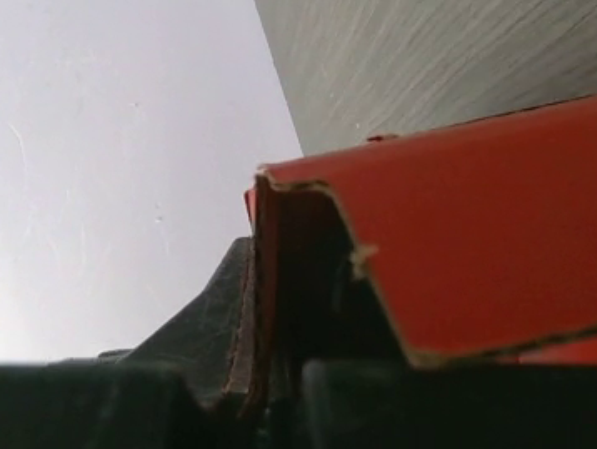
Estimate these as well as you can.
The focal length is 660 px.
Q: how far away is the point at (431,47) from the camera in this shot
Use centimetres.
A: 22.7 centimetres
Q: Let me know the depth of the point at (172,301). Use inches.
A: 28.5 inches
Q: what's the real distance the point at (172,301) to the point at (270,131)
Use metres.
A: 0.218 metres
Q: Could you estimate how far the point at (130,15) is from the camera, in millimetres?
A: 719 millimetres
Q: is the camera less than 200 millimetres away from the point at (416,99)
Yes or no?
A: no
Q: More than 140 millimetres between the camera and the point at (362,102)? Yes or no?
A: yes
